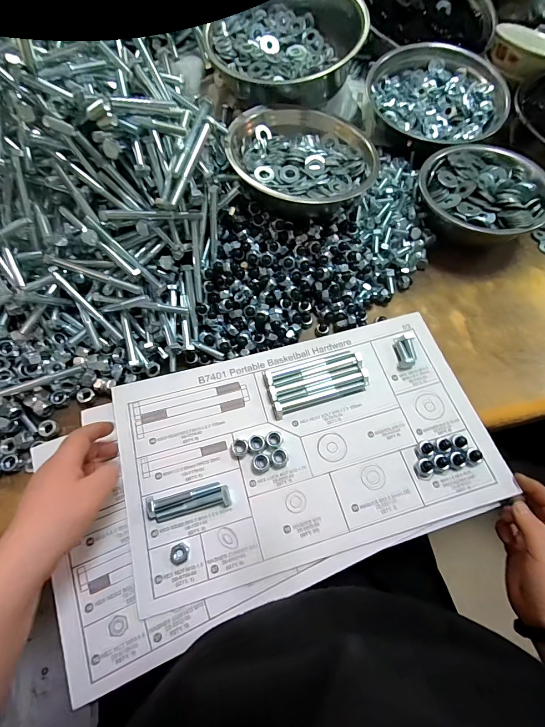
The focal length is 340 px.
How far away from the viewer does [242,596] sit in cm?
31.2

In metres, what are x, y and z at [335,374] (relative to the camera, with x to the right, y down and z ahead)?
(0.073, 0.013, 0.400)

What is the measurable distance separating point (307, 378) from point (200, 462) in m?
0.15

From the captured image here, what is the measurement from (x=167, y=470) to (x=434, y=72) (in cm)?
76.9

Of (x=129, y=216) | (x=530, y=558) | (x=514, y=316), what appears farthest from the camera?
(x=514, y=316)

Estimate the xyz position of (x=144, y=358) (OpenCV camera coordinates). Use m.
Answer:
(-0.149, -0.006, 0.400)

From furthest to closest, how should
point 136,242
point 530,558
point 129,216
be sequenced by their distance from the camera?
point 136,242 → point 129,216 → point 530,558

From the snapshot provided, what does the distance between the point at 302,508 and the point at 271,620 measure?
0.10 metres

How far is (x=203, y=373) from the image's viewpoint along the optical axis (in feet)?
1.30

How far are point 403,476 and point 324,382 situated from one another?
128 mm

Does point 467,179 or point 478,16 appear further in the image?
point 478,16

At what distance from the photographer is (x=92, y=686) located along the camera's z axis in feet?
0.91

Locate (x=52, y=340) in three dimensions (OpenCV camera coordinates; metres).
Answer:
(-0.249, -0.026, 0.387)

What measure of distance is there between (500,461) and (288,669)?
11.24 inches

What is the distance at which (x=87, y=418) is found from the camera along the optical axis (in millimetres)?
374

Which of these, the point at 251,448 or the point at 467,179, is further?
the point at 467,179

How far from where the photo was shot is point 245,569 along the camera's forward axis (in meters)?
0.32

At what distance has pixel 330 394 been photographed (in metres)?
0.39

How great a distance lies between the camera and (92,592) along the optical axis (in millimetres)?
306

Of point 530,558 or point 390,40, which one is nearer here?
point 530,558

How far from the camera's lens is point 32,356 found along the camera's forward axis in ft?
1.22

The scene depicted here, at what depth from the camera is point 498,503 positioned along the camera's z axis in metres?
0.35

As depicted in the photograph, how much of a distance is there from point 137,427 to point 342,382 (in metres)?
0.23
